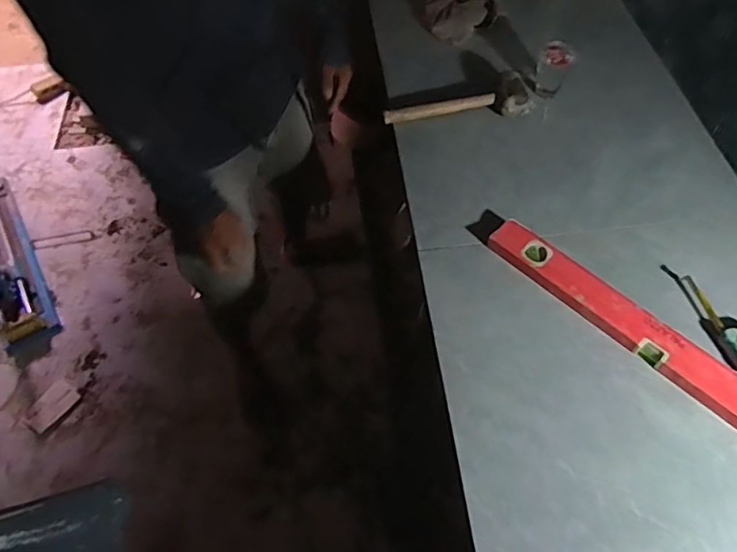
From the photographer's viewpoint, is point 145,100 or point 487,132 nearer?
point 145,100

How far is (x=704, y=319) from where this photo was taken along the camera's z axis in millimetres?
748

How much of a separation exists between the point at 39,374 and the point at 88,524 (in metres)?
1.548

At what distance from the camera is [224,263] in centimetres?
93.9

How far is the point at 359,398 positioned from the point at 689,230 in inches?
37.77

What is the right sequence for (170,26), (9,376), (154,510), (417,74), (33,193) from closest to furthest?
1. (170,26)
2. (417,74)
3. (154,510)
4. (9,376)
5. (33,193)

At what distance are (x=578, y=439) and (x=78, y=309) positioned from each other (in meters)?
1.617

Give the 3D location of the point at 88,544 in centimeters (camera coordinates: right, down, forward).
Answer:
(-15.9, 15.3, 30.5)

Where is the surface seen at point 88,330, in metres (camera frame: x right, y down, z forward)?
(-0.875, 0.174, 1.702)

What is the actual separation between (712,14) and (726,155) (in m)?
0.257

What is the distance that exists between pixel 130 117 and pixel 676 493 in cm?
91.2

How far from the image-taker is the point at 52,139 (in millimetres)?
2167

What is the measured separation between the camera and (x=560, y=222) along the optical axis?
2.862ft

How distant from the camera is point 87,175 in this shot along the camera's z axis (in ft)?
6.831

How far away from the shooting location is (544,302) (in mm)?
794

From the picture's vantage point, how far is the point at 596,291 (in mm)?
765

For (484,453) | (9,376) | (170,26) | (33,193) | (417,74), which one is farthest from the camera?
(33,193)

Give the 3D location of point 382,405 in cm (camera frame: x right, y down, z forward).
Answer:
(4.2, 36.9, 148.3)

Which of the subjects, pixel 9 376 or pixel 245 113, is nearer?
pixel 245 113

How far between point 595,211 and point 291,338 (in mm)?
1100

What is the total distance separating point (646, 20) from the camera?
1136 mm

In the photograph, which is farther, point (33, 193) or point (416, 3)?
point (33, 193)

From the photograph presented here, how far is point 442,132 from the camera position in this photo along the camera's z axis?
998mm
